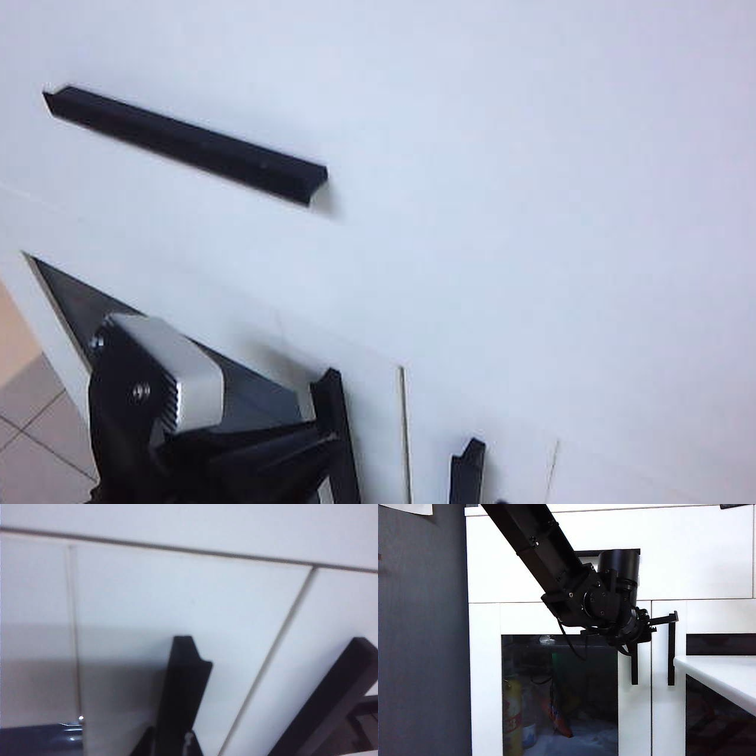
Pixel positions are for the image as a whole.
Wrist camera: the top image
Set the gripper width for the drawer handle at (x=189, y=146): how wide is it, in centimeters?
Answer:
roughly 1.6 centimetres
